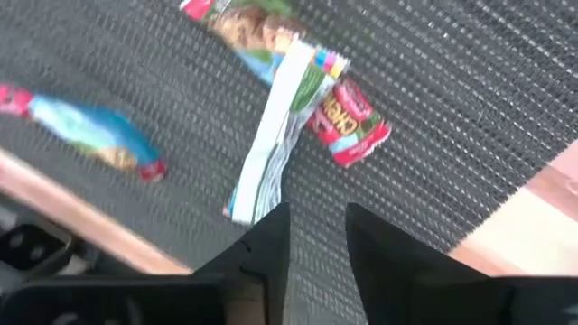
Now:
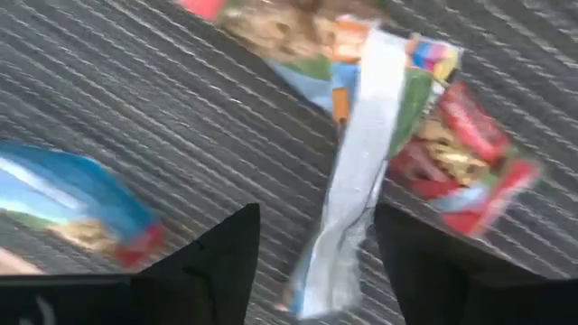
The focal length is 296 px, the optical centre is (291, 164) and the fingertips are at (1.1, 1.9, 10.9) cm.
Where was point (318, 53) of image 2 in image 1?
[263, 47]
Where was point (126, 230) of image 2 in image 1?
[141, 157]
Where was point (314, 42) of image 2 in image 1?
[261, 41]
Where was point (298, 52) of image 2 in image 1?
[251, 45]
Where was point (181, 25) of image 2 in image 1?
[183, 22]
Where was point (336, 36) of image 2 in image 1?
[275, 38]
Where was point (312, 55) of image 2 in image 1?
[259, 47]
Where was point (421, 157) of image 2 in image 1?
[323, 117]
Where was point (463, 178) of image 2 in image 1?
[344, 131]
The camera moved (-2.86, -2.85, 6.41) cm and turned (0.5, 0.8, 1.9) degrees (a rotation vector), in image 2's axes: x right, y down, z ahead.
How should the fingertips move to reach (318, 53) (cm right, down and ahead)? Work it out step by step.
Match in image 1: (263, 47)
Lens distortion: small
Without the rotation = (263, 47) rotated by (-0.5, -0.8, -1.9) degrees = (255, 51)
Disparity in x = 255 - 318 = -63 px
Pixels from centre = 255 - 291 = -36 px
Depth = (focal length × move right - pixels from centre × move ahead) / disparity = (296 × (-2.86) - (-36) × 6.41) / (-63) = (-846.56 - (-230.76)) / (-63) = -615.8 / (-63) = 9.8 cm
Right of the camera = (x - centre x) × depth / focal length = (318 - 291) × 9.8 / 296 = 0.9 cm
Down from the camera = (y - centre y) × depth / focal length = (53 - 164) × 9.8 / 296 = -3.7 cm
Offset = (right, down, depth) - fingertips = (0.9, -3.7, 9.8) - (1.1, 1.9, 10.9) = (-0.2, -5.6, -1.1) cm
Would the fingertips close on that exact spot? no
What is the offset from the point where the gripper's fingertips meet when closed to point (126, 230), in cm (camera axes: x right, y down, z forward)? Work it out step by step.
Match in image 1: (141, 157)
Lens distortion: small
Without the rotation = (141, 157) rotated by (-0.5, -0.8, -1.9) degrees = (136, 165)
Disparity in y = 165 - 230 = -65 px
Pixels from centre = 165 - 164 = 1 px
Depth = (focal length × move down - pixels from centre × move ahead) / disparity = (296 × (-2.85) - 1 × 6.41) / (-65) = (-843.6 - 6.41) / (-65) = -850.01 / (-65) = 13.1 cm
Right of the camera = (x - centre x) × depth / focal length = (126 - 291) × 13.1 / 296 = -7.3 cm
Down from the camera = (y - centre y) × depth / focal length = (230 - 164) × 13.1 / 296 = 2.9 cm
Offset = (right, down, depth) - fingertips = (-7.3, 2.9, 13.1) - (1.1, 1.9, 10.9) = (-8.4, 1.0, 2.2) cm
Would the fingertips close on that exact spot? no
